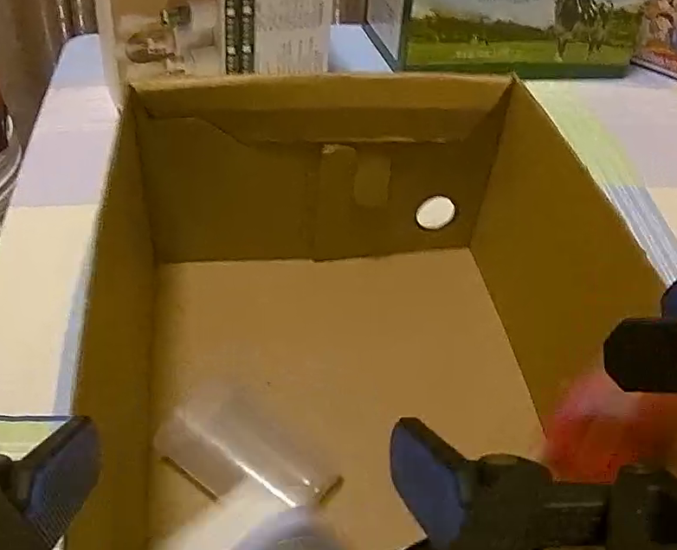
The surface at [625, 529] has a depth from the camera of 3 inches.
The camera sees the surface at [506, 482] at a depth of 4 inches.
Of the surface at [562, 213] and the surface at [396, 52], the more remote from the camera is the surface at [396, 52].
